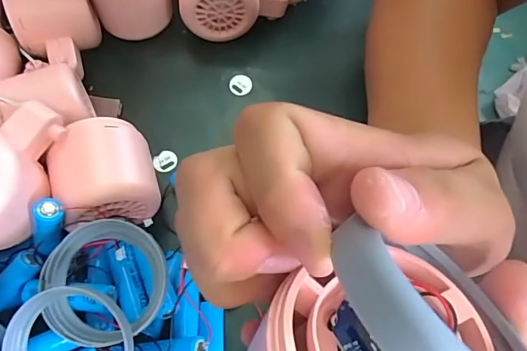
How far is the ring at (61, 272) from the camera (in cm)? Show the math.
Edges: (40, 282), (168, 282)
Actual size ≈ 6.4 cm
Size in the image = 168 - 40 = 128 px
Focal length ≈ 430 px
Depth = focal length × actual size / size in the image = 430 × 6.4 / 128 = 21.5 cm
